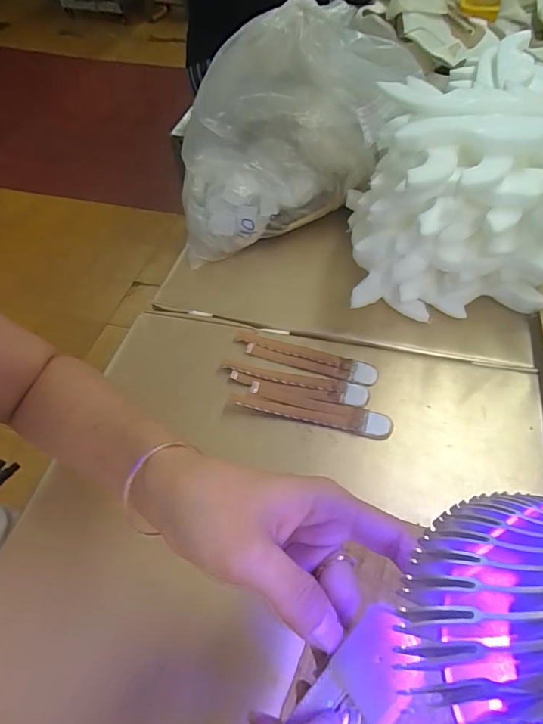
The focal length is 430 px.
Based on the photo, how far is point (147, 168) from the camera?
6.799 ft

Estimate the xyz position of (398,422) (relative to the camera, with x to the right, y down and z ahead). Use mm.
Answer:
(122, 56, 409)

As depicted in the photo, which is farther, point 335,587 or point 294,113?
point 294,113

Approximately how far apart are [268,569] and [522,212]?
1.230ft

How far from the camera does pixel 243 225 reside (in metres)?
0.52

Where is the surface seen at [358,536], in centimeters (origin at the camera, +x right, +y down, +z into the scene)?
(4.4, 8.5, 21.7)

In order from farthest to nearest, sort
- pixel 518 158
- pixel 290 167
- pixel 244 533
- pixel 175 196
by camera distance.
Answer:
pixel 175 196, pixel 290 167, pixel 518 158, pixel 244 533

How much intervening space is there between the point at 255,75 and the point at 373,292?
0.914 feet

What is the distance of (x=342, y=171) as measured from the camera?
1.703ft

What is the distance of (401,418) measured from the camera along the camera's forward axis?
410 millimetres

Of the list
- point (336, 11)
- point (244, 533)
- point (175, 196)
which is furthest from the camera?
point (175, 196)

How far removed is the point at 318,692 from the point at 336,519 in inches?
2.61

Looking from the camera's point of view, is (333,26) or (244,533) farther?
(333,26)

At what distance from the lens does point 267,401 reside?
0.43 meters

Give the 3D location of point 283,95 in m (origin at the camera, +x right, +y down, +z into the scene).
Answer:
(0.015, -0.303, 0.472)

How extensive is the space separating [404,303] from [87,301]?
133.7 cm

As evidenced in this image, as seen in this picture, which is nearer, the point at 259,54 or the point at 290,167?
the point at 259,54

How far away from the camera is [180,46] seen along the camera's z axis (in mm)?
2238

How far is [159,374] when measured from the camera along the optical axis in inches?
19.88

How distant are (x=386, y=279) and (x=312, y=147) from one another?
0.19 m

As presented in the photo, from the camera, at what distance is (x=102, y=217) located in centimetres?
162.3

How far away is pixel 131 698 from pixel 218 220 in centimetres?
44.8

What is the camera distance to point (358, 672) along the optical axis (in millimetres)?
181
